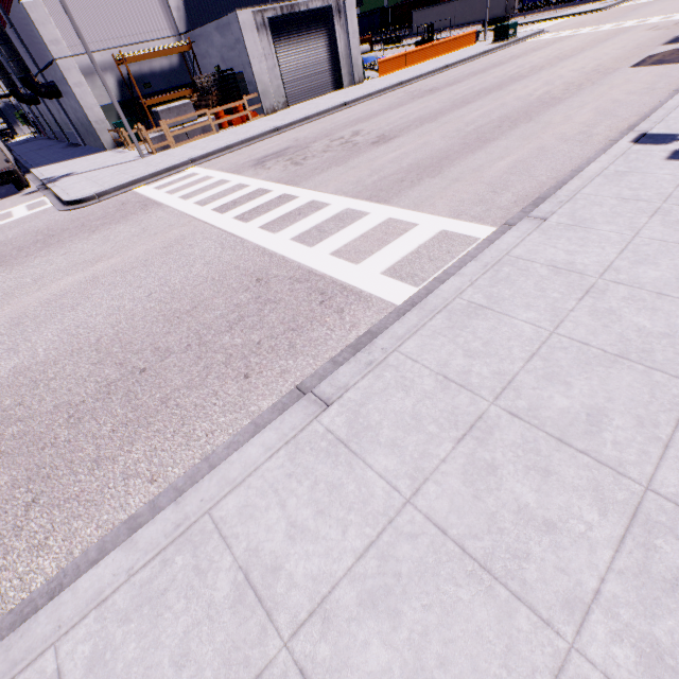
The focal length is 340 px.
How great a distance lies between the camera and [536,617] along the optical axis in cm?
218

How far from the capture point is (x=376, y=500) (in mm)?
2896

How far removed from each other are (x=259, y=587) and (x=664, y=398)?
385 centimetres

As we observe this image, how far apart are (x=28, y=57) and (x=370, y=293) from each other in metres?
37.8

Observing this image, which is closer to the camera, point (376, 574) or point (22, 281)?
point (376, 574)

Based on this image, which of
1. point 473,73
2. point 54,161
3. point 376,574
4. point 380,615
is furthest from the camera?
point 54,161

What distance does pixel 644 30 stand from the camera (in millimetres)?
20797

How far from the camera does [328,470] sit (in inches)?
125

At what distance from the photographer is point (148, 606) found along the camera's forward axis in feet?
8.61

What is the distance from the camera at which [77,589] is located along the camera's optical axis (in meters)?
2.79

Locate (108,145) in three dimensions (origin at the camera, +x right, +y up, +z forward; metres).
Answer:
(-15.65, 13.14, 23.03)

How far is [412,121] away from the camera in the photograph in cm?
1421

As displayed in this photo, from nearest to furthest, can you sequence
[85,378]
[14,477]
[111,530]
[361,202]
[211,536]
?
[211,536] < [111,530] < [14,477] < [85,378] < [361,202]

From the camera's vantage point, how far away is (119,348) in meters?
5.78

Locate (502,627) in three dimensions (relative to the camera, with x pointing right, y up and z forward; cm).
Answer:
(104, -184, 217)

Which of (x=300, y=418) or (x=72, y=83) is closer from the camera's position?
(x=300, y=418)

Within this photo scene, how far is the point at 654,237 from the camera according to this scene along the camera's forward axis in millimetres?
4895

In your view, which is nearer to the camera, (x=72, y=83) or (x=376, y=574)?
(x=376, y=574)

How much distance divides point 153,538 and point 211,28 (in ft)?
91.7

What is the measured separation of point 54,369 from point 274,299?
3.81m

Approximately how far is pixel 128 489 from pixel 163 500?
0.57m

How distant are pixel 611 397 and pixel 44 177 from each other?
1070 inches

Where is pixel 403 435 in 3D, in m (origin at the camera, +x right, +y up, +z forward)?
(0.62, -0.93, 3.30)
